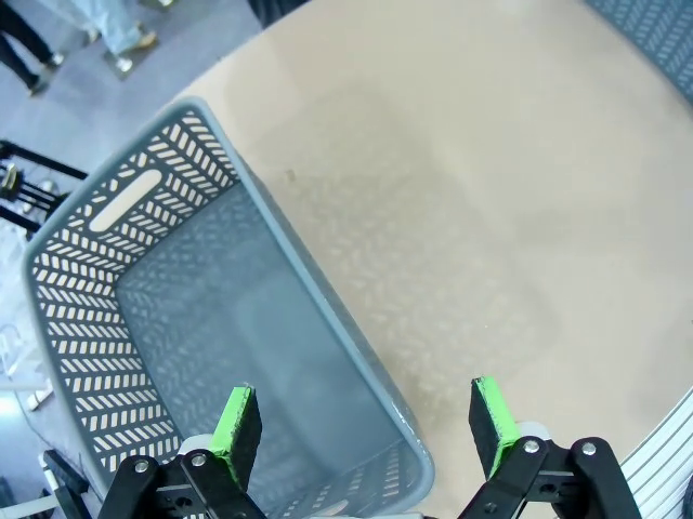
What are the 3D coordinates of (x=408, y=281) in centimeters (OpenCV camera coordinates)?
(5.3, 1.7, 32.7)

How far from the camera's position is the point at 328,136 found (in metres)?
0.365

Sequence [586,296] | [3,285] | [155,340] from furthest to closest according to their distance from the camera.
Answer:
[3,285], [155,340], [586,296]

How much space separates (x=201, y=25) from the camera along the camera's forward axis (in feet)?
5.185

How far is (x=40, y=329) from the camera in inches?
9.71

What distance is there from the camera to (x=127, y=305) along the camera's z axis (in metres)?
0.370

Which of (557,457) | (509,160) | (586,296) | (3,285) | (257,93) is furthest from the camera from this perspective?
(3,285)

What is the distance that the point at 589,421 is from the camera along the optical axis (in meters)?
0.275

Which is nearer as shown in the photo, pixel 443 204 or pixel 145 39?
pixel 443 204

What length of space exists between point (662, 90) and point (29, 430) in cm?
238.3

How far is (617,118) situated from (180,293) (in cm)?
47.1

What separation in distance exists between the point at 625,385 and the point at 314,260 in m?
0.303

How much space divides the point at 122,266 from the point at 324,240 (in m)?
0.213

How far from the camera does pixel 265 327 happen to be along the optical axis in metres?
0.339

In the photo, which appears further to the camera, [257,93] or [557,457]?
[257,93]

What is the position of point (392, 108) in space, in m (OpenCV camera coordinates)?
(0.045, -0.146, 0.358)

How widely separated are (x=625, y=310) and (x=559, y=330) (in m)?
0.069

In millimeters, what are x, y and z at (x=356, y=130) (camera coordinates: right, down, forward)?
(11, -124, 361)

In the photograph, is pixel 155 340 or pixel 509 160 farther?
pixel 155 340

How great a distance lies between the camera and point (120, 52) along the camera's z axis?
5.165 ft

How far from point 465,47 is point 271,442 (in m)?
0.429

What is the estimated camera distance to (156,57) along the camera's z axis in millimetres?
1595

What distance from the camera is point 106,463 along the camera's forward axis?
22.9cm
